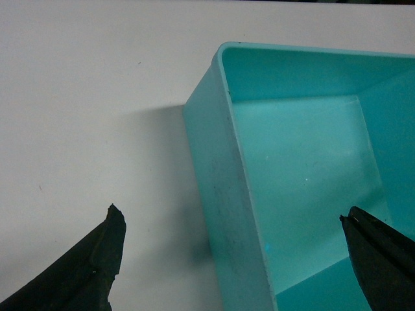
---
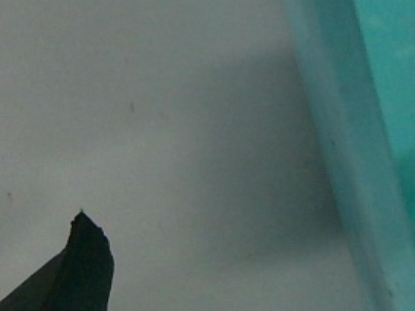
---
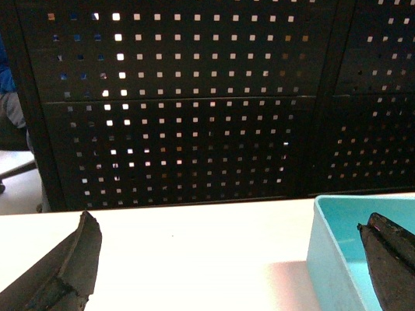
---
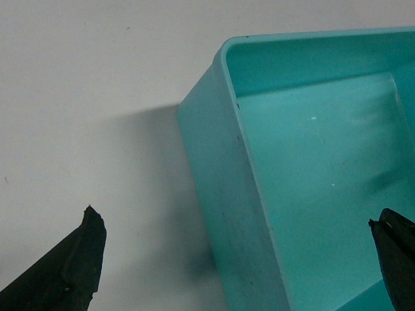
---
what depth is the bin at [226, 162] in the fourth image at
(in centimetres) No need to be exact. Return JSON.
{"estimate_cm": 19}
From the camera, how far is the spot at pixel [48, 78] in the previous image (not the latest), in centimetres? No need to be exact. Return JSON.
{"estimate_cm": 61}
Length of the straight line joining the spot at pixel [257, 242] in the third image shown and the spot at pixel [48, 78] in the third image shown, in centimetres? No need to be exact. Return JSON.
{"estimate_cm": 50}
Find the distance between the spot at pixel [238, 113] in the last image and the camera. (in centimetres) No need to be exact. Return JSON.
{"estimate_cm": 17}
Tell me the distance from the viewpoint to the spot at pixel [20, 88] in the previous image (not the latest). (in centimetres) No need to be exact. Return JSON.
{"estimate_cm": 61}
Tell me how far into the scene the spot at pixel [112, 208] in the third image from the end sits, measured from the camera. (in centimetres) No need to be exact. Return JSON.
{"estimate_cm": 16}
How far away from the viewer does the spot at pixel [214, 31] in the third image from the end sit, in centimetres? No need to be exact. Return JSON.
{"estimate_cm": 15}
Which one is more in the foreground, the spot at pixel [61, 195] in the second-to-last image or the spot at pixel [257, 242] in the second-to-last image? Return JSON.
{"estimate": "spot at pixel [257, 242] in the second-to-last image"}
